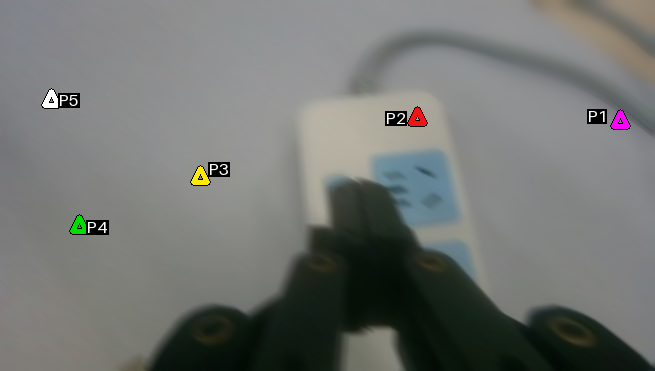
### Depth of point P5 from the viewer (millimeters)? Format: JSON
{"answer_mm": 199}

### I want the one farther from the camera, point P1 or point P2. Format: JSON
{"answer": "point P1"}

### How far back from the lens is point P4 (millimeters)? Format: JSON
{"answer_mm": 174}

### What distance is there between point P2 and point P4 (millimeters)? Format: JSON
{"answer_mm": 182}

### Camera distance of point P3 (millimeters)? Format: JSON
{"answer_mm": 184}

